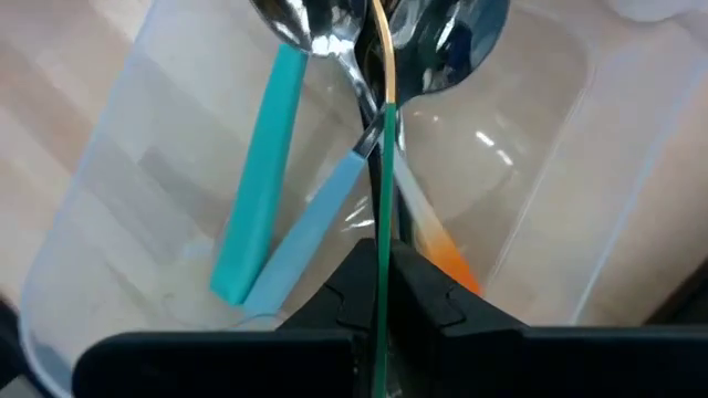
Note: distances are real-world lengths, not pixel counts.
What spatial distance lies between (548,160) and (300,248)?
114mm

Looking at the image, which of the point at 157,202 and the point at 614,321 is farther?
the point at 157,202

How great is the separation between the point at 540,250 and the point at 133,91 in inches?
8.15

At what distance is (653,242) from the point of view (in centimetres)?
15.1

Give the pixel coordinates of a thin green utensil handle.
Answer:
(383, 189)

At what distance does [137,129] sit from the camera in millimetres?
177

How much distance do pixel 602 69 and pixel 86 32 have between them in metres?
0.247

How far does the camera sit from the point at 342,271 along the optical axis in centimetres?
8.4

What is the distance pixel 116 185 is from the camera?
0.583 ft

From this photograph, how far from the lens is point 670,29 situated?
15.3cm

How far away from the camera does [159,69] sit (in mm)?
177

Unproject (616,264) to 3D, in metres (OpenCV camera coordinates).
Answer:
(0.113, 0.029, 0.152)

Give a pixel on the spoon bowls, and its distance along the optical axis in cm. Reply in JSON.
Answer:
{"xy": [321, 27], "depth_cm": 11.8}

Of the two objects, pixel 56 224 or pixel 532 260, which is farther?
pixel 56 224

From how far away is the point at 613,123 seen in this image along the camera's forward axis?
0.155 m

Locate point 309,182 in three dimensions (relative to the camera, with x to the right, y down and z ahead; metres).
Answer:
(-0.020, -0.007, 0.167)

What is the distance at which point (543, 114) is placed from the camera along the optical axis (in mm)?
158

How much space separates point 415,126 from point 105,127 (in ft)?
0.502
